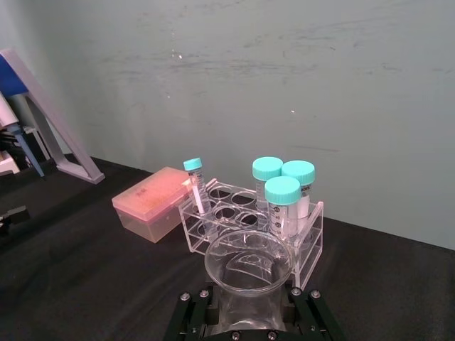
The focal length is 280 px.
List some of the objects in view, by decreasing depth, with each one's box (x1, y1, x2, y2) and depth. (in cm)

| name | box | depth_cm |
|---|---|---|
| white pipette stand | [0, 49, 105, 184] | 51.9 |
| pink lidded plastic box | [112, 167, 191, 243] | 38.8 |
| clear plastic tube rack | [179, 179, 323, 289] | 34.5 |

